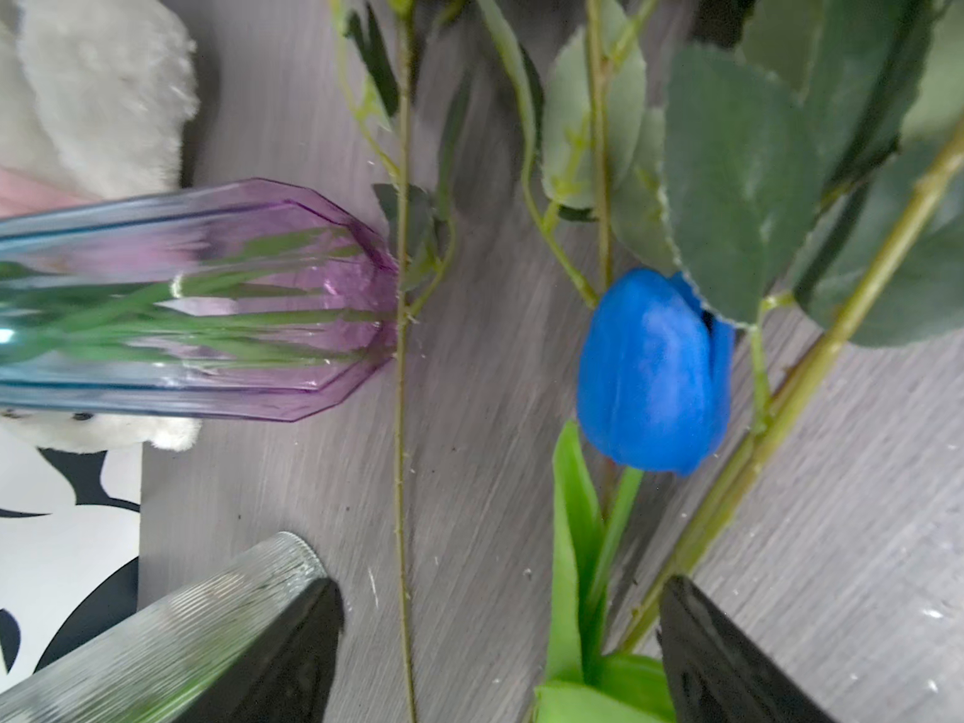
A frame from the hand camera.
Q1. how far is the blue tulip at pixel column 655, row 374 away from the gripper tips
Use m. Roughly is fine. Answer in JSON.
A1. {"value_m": 0.06}

